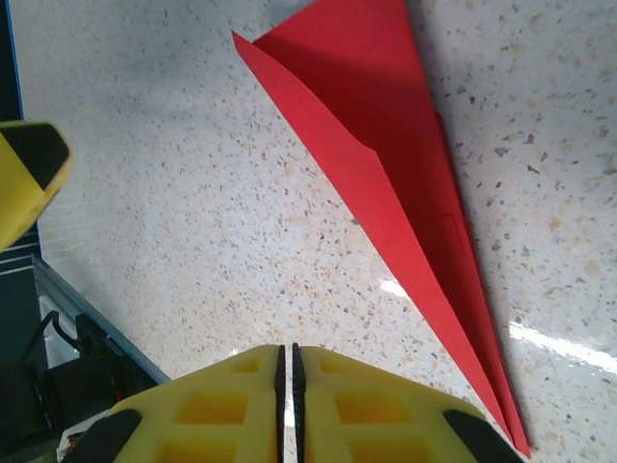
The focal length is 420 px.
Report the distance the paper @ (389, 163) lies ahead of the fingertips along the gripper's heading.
About 3.7 in

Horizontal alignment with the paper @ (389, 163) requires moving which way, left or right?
Right

